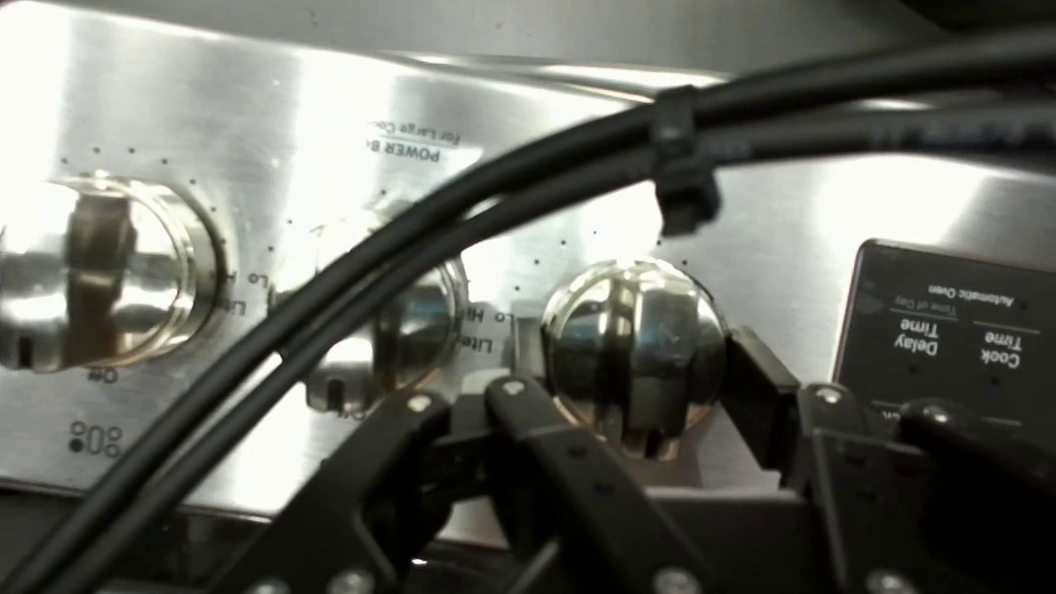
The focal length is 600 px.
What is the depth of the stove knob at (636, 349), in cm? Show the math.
True span: about 5.0 cm
Endpoints: (553, 293), (712, 401)
Span in pixels = sqrt((712 - 553)^2 + (401 - 293)^2) = 192 px
Depth = focal length * true span / span in pixels = 600 * 5.0 / 192 = 15.6 cm
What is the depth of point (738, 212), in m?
0.174
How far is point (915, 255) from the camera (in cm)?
17.6
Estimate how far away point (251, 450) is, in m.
0.179
